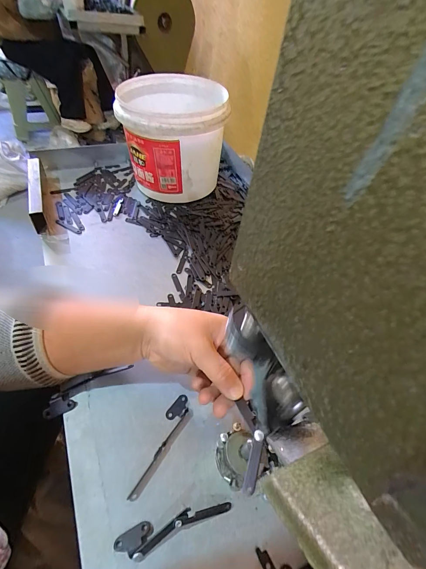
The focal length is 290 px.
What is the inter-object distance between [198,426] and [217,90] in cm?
56.2

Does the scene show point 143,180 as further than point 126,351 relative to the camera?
Yes

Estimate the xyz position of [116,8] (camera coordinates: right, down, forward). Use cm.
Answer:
(-58.7, -167.1, 175.5)

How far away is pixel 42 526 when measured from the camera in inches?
17.60

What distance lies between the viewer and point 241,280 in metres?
0.107

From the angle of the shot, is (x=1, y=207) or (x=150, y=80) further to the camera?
(x=1, y=207)

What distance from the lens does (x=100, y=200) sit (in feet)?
1.729

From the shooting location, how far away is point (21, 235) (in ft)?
4.858

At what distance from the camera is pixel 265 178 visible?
7.8cm

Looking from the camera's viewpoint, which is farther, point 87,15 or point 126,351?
point 87,15

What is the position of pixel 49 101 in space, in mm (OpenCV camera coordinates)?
(-1161, -1297, 2062)

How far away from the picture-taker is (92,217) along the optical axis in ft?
1.622

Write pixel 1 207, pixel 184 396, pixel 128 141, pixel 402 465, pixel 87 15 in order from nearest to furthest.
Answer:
pixel 402 465
pixel 184 396
pixel 128 141
pixel 87 15
pixel 1 207

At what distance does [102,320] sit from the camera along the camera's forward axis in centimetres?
27.3

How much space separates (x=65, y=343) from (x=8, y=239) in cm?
153.5

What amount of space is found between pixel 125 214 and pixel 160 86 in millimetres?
241

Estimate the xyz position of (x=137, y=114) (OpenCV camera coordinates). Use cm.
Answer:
(-11.3, -25.3, 43.2)

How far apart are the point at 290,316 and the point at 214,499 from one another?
0.256 metres

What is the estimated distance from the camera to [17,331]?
264 millimetres

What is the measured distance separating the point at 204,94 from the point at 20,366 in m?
0.543

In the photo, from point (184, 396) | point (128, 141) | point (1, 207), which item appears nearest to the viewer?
point (184, 396)

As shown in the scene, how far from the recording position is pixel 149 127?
0.430 metres

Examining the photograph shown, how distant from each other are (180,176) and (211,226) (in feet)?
0.324
